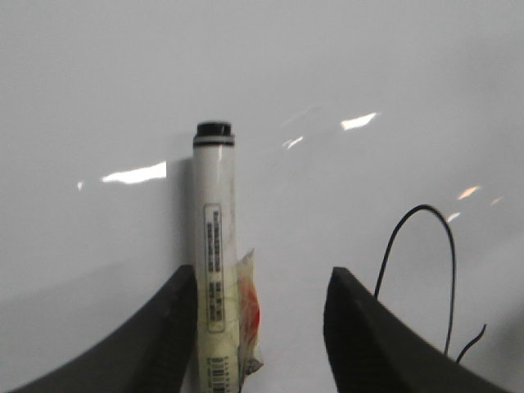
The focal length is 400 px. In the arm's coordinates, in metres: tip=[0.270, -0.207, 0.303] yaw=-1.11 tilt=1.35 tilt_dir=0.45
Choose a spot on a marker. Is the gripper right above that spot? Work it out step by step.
Marker: at (214, 230)
Spot straight below the gripper: (250, 381)
Error right in the picture ≈ -0.016 m
Error up in the picture ≈ 0.025 m
Picture right, in the arm's axes = (cos(yaw), sin(yaw)) = (cos(-1.11), sin(-1.11)) = (0.445, -0.896)
Picture up, in the arm's axes = (-sin(yaw), cos(yaw)) = (0.896, 0.445)
Move = error right × picture right + error up × picture up = -0.016 × (0.445, -0.896) + 0.025 × (0.896, 0.445) = (0.015, 0.025) m
New position = tip + move = (0.270, -0.207) + (0.015, 0.025) = (0.285, -0.182) m
Distance to move = √(0.015² + 0.025²) = 0.029 m
Lined up (within 0.02 m)? 0.029 ≥ 0.02, so no
